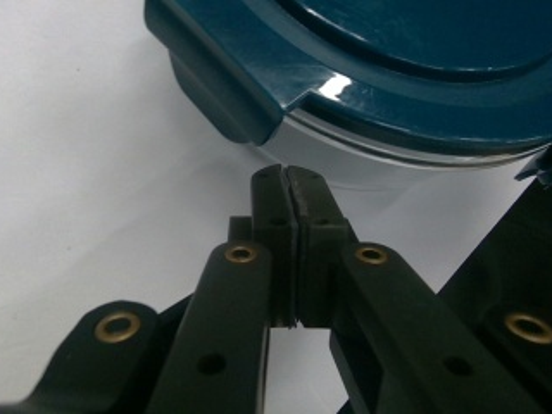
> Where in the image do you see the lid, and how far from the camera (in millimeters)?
(x=420, y=69), 99 millimeters
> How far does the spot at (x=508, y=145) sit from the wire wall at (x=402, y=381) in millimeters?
not visible
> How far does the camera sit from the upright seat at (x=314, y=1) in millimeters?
not in the image
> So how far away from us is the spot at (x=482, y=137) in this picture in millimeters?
~97 millimeters
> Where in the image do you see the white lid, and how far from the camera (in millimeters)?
not in view
